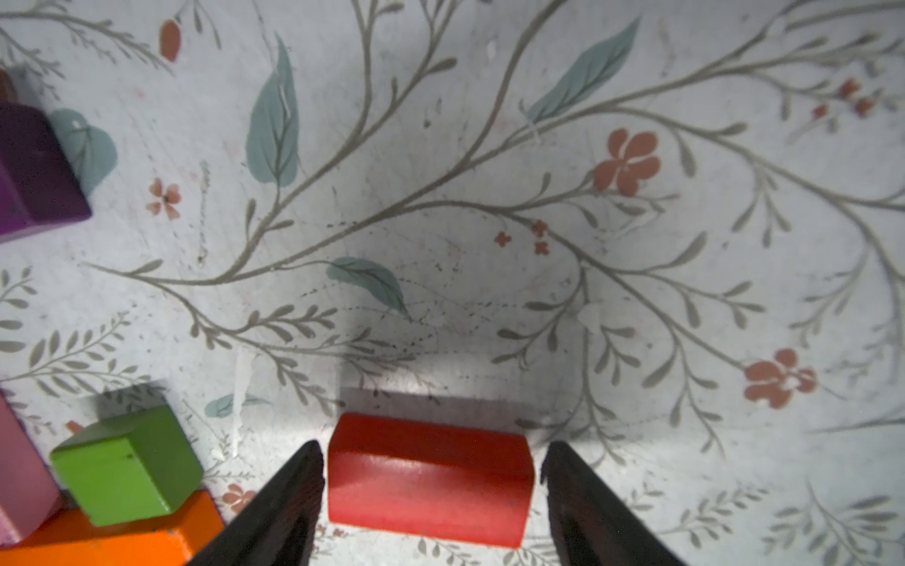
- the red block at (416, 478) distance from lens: 9 centimetres
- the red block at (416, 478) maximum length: 6 centimetres
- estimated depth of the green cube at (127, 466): 10 centimetres
